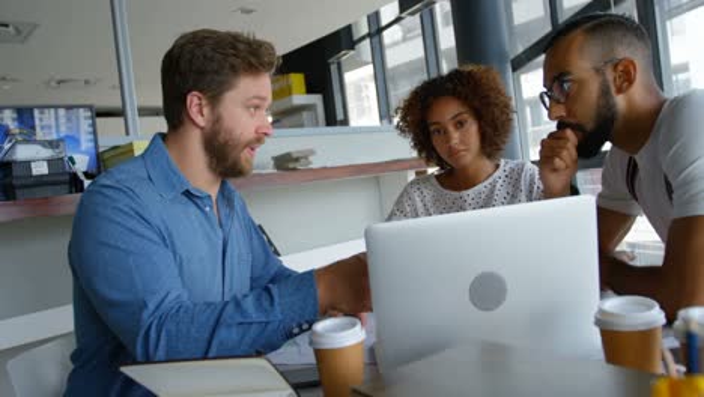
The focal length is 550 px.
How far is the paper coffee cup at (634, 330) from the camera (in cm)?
69.9
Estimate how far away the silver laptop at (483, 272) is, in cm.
81.8
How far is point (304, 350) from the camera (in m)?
1.179
